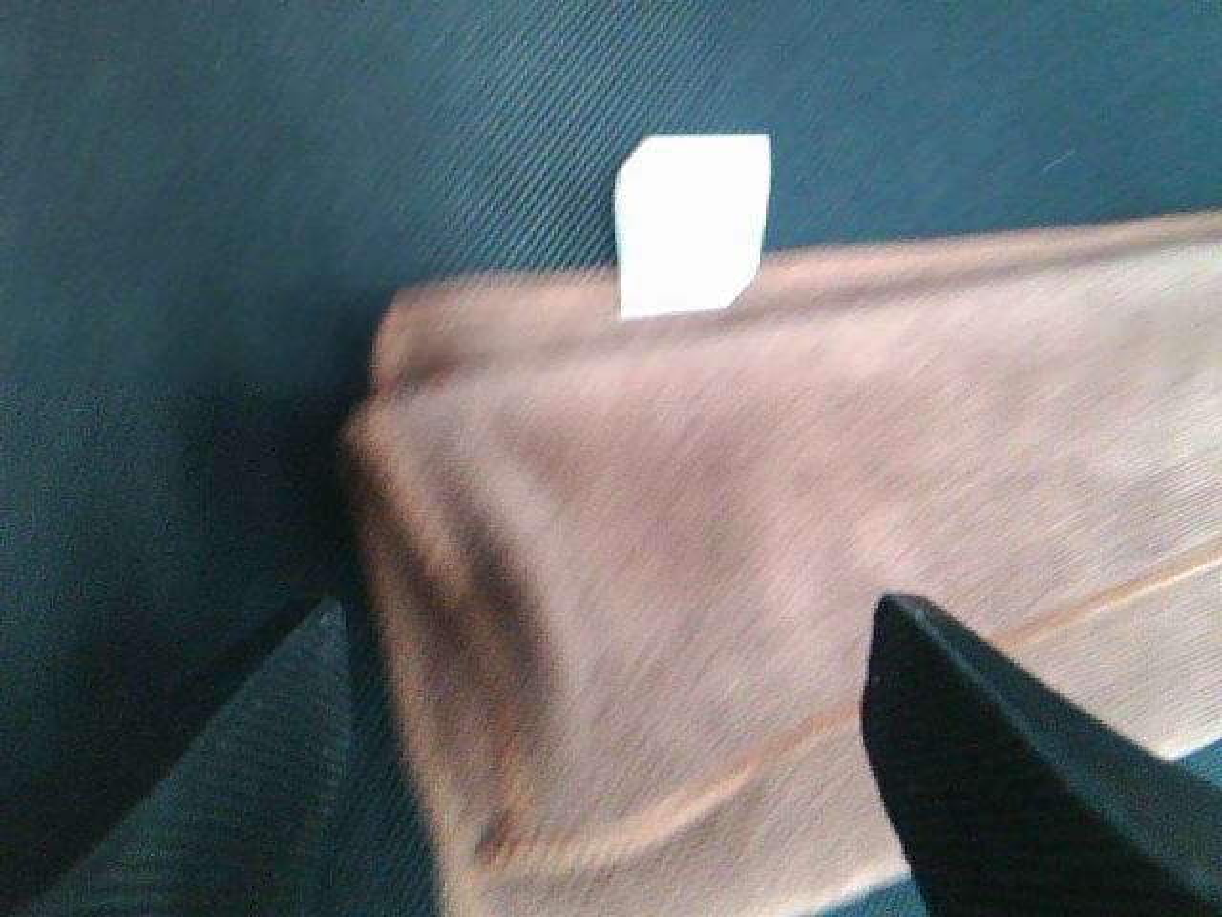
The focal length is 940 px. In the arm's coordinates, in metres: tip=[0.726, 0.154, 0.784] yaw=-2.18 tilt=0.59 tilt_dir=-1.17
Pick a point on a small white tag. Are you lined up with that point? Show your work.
Small white tag: pixel (690, 190)
Where the gripper would land: (501, 624)
Error right in the picture ≈ 0.039 m
Error up in the picture ≈ 0.089 m
Picture right, in the arm's axes = (cos(yaw), sin(yaw)) = (cos(-2.18), sin(-2.18)) = (-0.572, -0.820)
Picture up, in the arm's axes = (-sin(yaw), cos(yaw)) = (0.820, -0.572)
Move = error right · picture right + error up · picture up = 0.039 · (-0.572, -0.820) + 0.089 · (0.820, -0.572) = (0.051, -0.083) m
Target = tip + move = (0.726, 0.154) + (0.051, -0.083) = (0.777, 0.071) m
Length of the move = √(0.051² + (-0.083)²) = 0.097 m
Lined up (within 0.02 m)? 0.097 ≥ 0.02, so no
